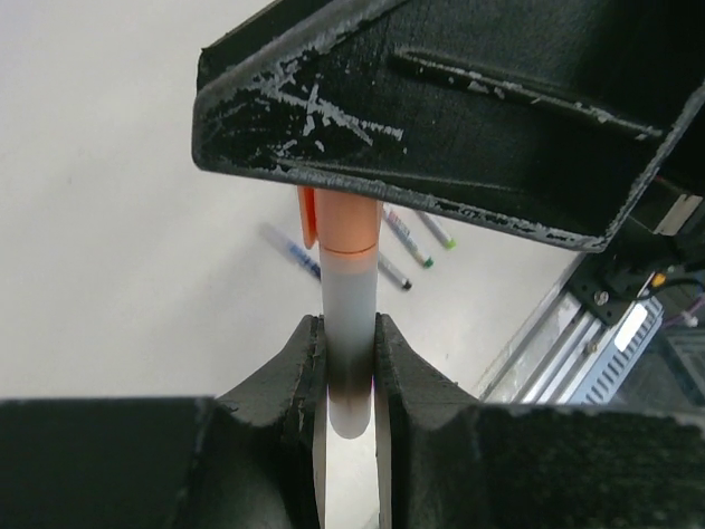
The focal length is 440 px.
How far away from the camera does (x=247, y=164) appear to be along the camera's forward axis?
0.259ft

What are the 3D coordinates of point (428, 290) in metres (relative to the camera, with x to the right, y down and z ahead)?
(0.075, 0.026, 0.432)

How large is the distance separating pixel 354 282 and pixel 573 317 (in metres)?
0.435

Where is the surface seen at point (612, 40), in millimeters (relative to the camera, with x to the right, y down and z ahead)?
(44, -37, 73)

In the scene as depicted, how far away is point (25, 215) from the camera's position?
0.364m

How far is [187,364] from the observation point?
0.373 meters

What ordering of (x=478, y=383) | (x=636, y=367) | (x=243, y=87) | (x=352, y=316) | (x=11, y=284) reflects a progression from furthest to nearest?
1. (x=636, y=367)
2. (x=478, y=383)
3. (x=11, y=284)
4. (x=352, y=316)
5. (x=243, y=87)

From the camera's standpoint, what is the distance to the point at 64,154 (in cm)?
37.9

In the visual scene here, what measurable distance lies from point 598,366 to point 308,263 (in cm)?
32.9

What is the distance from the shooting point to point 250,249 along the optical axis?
0.401m

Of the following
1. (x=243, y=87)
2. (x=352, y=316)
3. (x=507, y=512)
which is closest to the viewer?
(x=507, y=512)

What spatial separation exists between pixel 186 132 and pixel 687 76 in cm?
40.4

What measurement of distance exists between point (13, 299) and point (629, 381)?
0.610 metres

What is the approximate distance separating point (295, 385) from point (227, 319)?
0.319 metres

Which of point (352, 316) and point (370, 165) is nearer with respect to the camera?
point (370, 165)

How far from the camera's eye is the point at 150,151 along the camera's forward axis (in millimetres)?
396

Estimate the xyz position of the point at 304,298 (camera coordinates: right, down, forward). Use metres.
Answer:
(-0.044, 0.031, 0.405)

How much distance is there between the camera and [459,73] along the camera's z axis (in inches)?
2.90

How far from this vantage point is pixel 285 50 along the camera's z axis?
0.235 ft

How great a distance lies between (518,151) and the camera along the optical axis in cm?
8.0

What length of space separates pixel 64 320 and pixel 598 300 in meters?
0.513

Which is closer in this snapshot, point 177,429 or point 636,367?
point 177,429

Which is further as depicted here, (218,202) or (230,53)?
(218,202)
